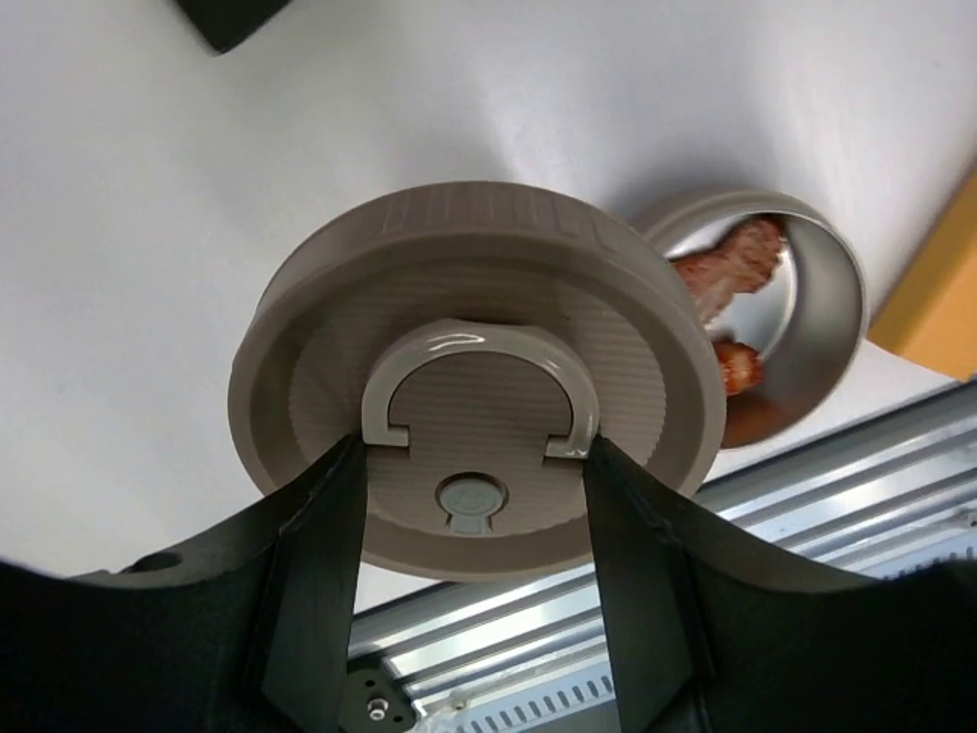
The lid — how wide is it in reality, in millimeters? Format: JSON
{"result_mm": 107}
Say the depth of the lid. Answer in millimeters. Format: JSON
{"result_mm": 121}
